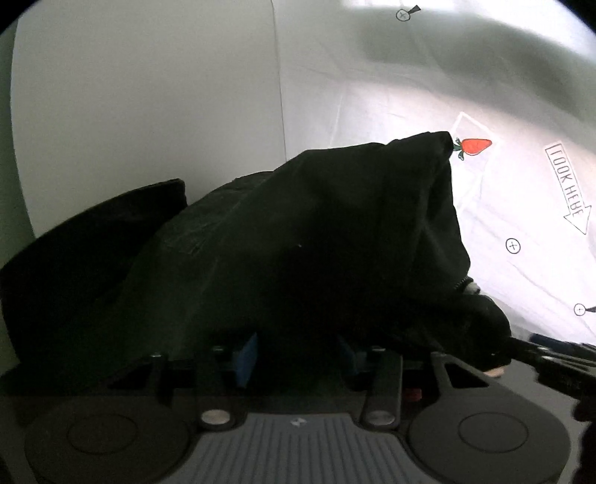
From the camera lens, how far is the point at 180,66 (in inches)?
12.84

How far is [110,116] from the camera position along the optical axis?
0.911 ft

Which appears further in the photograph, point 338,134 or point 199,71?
point 338,134

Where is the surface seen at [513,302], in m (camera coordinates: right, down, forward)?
(0.454, 0.085, 0.425)

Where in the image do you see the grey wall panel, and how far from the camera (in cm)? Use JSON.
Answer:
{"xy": [149, 111], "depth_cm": 32.3}

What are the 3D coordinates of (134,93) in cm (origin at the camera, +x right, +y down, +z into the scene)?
(-21.5, -23.3, 29.1)

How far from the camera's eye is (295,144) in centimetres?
61.7

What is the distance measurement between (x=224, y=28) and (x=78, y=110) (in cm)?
28.4

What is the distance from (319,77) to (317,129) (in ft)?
0.390

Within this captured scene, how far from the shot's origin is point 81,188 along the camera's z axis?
282 millimetres

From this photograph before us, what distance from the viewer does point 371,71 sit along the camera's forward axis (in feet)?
1.420

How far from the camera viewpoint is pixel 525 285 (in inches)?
15.52

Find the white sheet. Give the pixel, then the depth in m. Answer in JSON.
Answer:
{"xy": [503, 208], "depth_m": 0.382}

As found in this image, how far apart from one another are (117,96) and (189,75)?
0.413 ft

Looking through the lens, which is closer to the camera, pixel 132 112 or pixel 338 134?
pixel 132 112

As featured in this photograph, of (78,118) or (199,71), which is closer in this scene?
(78,118)

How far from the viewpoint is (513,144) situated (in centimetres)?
32.3

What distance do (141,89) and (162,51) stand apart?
0.070m

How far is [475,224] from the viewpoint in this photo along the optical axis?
433 mm
